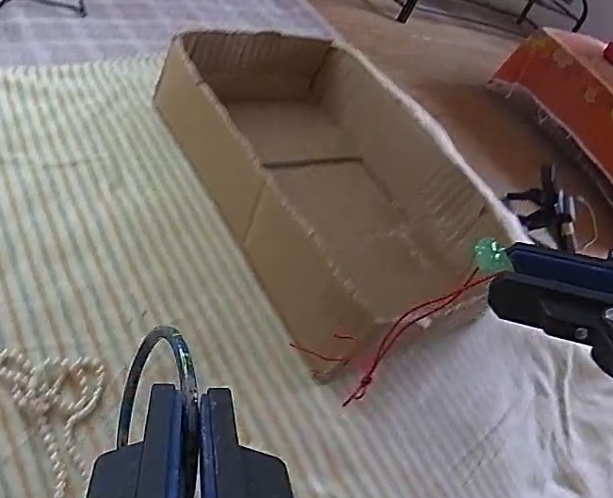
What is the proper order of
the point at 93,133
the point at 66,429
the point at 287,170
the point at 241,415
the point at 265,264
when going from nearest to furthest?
the point at 66,429 → the point at 241,415 → the point at 265,264 → the point at 93,133 → the point at 287,170

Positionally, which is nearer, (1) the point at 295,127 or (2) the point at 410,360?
(2) the point at 410,360

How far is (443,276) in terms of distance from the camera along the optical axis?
1.384ft

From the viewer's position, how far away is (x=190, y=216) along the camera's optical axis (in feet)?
1.180

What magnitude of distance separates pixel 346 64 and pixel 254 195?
0.681 ft

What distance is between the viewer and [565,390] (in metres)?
0.423

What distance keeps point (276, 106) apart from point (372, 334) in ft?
0.848

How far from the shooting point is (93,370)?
263 millimetres

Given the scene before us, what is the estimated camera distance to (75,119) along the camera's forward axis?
374mm

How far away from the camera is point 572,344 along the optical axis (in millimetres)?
452

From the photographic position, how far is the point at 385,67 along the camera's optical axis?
155.5 cm

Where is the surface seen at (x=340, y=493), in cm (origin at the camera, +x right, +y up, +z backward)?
(2.1, -12.5, -28.1)

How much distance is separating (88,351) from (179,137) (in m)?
0.180

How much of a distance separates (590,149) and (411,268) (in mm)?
1456

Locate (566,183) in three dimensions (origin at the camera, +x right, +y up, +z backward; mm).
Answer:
(778, 191, -1595)

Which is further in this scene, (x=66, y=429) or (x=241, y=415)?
(x=241, y=415)

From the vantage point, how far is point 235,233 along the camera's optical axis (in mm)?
360

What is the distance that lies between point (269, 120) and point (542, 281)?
30.7cm

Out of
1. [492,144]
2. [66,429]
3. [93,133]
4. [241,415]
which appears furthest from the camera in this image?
[492,144]

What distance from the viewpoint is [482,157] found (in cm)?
142.9

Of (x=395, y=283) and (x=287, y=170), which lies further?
(x=287, y=170)

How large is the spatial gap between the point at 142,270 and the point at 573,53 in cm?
167.9

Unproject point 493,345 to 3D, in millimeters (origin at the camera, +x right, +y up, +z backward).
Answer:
(139, -68, -408)
